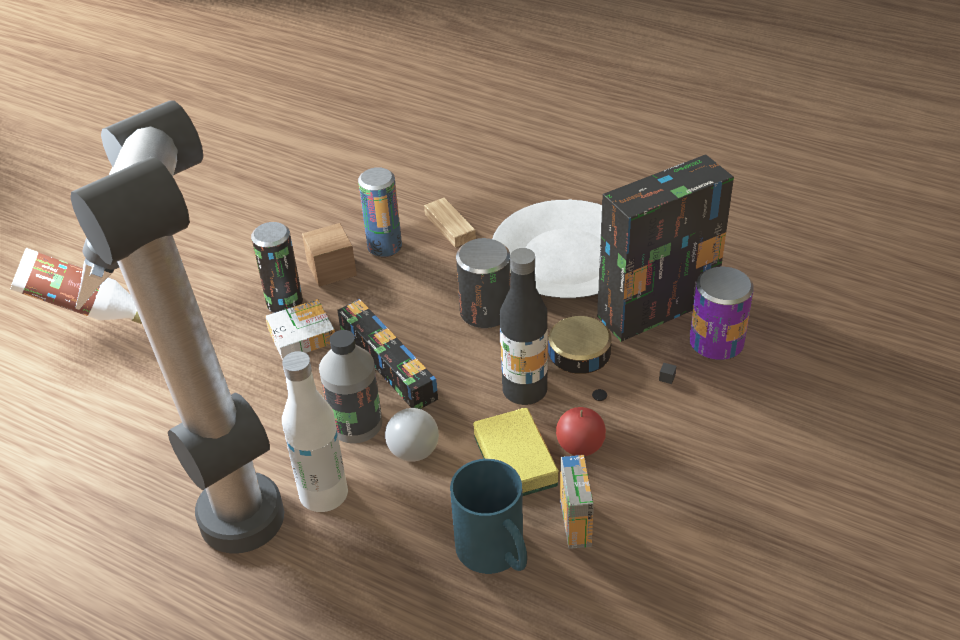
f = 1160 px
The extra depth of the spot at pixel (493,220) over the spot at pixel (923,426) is 0.3 metres.
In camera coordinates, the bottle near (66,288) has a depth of 1.5 metres.
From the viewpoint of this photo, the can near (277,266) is 1.6 metres away.
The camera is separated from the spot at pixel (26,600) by 1.3 metres.
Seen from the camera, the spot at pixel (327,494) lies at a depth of 1.4 metres.
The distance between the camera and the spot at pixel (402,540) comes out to 1.4 metres.
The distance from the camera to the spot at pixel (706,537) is 1.4 metres.
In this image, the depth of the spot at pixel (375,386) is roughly 1.4 metres.
